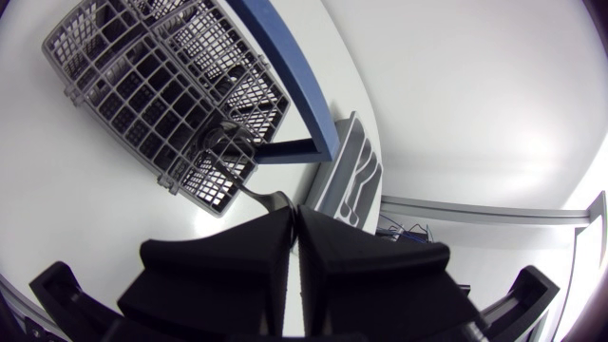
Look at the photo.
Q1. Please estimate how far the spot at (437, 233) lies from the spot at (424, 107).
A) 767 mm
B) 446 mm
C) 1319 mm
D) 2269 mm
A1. C

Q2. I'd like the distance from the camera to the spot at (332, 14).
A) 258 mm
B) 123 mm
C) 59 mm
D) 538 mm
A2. D

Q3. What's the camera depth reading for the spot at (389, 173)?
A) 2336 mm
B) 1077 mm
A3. B

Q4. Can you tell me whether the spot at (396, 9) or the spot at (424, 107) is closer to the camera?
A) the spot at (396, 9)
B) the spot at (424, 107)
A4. A

